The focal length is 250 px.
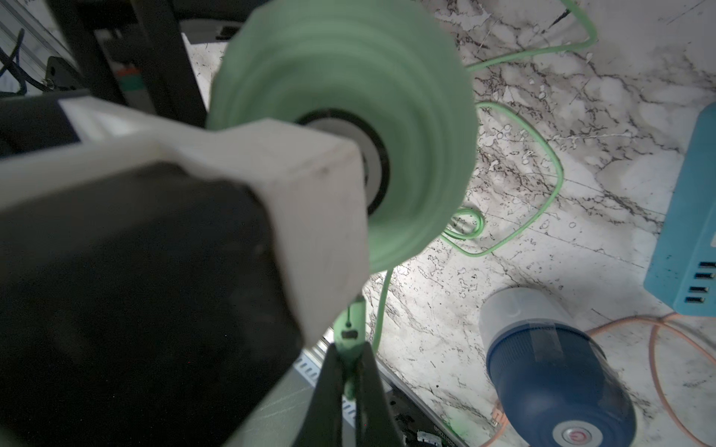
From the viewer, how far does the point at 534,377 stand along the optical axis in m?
0.191

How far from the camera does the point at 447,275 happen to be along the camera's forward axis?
289 mm

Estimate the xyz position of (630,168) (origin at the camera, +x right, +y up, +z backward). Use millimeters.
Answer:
(242, 38, -215)

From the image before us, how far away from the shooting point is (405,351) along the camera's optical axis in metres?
0.341

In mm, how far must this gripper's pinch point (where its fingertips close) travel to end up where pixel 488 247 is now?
228

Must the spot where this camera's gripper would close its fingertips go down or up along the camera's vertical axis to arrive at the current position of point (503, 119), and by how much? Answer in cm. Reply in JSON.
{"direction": "up", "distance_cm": 13.2}

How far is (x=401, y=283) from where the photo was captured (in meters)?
0.308

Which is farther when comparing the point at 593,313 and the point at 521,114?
the point at 593,313

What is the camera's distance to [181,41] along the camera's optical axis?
0.266 ft

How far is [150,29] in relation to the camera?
3.00 inches

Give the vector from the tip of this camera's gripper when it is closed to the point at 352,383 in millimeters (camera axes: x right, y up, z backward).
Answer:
(1, 0, 13)

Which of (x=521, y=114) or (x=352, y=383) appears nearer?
(x=352, y=383)

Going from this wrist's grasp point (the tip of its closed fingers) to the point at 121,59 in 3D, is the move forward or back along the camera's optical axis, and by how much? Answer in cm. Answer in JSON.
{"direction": "back", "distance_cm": 1.8}

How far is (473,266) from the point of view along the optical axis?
278 millimetres

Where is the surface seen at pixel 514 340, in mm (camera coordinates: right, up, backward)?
(145, -101, -219)

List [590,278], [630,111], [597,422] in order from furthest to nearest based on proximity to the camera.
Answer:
[590,278], [630,111], [597,422]

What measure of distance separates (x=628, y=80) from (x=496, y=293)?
0.673 feet

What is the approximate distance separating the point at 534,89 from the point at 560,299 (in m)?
0.203

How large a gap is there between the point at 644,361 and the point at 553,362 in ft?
0.599

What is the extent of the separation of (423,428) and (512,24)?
1.542 feet

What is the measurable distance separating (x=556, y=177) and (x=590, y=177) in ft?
0.086

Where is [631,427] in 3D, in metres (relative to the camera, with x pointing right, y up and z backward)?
(0.193, -0.134, -0.171)

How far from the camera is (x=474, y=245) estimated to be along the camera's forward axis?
270 mm

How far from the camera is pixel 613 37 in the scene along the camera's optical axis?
19.1 cm

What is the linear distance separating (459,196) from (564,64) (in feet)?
0.710

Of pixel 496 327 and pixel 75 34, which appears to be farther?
pixel 496 327

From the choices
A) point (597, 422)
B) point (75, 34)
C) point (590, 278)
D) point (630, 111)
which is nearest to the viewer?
point (75, 34)
